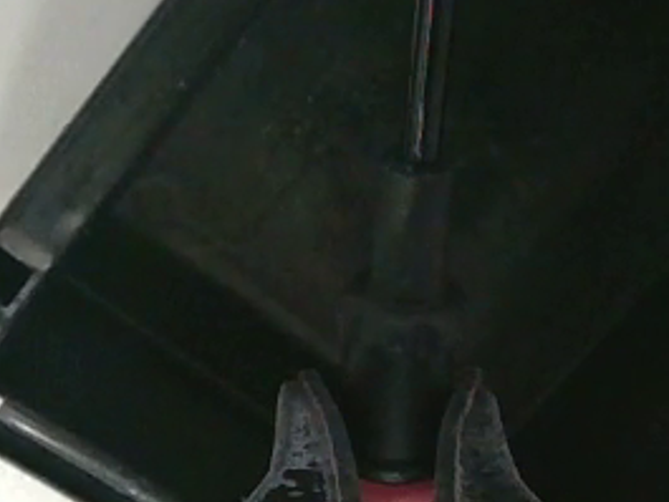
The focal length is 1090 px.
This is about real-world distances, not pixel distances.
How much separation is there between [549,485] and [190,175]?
0.311 feet

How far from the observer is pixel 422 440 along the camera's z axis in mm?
118

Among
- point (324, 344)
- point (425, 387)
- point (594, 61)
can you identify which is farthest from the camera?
point (324, 344)

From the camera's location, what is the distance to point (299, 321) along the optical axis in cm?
23.2

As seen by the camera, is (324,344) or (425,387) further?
(324,344)

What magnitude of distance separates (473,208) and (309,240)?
3.4 centimetres

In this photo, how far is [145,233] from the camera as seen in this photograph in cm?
22.5

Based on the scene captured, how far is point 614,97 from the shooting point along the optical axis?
0.21m

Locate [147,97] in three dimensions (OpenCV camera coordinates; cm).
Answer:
(-2.3, -2.0, 14.2)

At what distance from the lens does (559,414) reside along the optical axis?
0.742ft

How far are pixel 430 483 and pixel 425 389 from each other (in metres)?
0.02

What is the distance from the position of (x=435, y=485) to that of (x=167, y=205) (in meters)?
0.13

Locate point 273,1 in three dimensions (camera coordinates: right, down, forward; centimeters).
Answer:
(-1.1, -4.7, 21.0)

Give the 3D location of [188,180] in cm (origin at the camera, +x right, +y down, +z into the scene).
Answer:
(-2.9, -1.4, 22.2)

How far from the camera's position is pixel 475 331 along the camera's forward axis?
231mm

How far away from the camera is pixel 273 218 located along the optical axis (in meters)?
0.22

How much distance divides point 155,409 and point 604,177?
101 millimetres

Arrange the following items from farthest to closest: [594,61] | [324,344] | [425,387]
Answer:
[324,344] > [594,61] > [425,387]

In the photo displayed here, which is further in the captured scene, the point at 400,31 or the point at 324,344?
the point at 324,344

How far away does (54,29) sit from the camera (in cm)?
21.5

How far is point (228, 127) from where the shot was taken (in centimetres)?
21.8

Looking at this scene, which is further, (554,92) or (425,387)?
(554,92)

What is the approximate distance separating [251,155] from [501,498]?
13.1 centimetres
